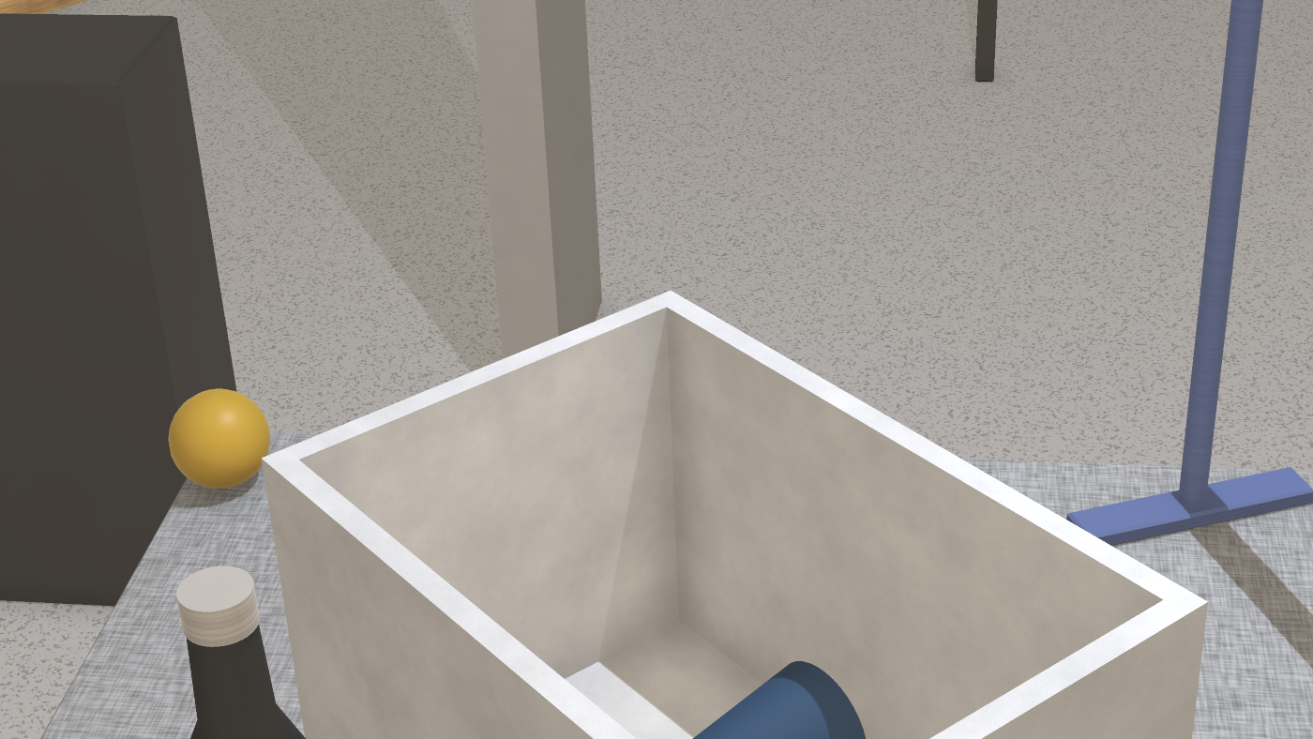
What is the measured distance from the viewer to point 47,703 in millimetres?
2344

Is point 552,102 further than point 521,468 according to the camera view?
Yes

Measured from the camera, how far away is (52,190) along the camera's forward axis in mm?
2210

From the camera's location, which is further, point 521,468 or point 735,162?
point 735,162

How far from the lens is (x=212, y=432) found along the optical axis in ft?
4.60

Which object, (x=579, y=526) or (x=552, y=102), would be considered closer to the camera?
(x=579, y=526)

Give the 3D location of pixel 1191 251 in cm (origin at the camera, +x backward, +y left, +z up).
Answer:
(-314.1, -78.3, 17.2)

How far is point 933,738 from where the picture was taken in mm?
870

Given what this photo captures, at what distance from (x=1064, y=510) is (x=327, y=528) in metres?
0.55

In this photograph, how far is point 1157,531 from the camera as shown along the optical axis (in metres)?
1.35

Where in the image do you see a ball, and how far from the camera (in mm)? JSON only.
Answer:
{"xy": [218, 438], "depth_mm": 1403}

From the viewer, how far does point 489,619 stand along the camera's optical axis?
949 millimetres

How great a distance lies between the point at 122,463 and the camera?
237.9 centimetres

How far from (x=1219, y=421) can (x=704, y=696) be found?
1666 millimetres

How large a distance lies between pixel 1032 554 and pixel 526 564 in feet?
1.03

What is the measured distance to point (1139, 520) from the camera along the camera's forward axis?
1.35 metres

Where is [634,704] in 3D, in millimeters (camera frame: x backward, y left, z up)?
(-1231, 13, -192)

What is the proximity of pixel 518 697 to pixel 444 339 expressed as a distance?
6.881 feet
